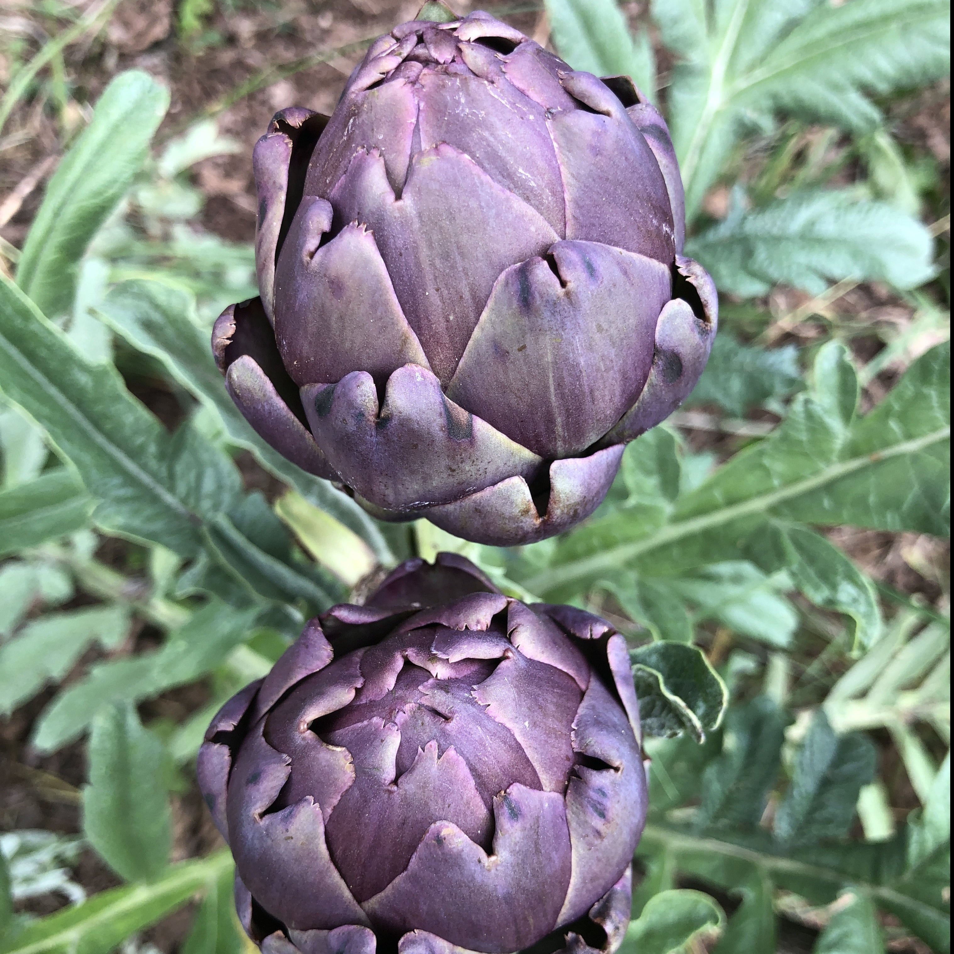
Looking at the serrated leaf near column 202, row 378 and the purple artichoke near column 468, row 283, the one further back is the serrated leaf.
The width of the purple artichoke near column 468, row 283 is 9.2 cm.
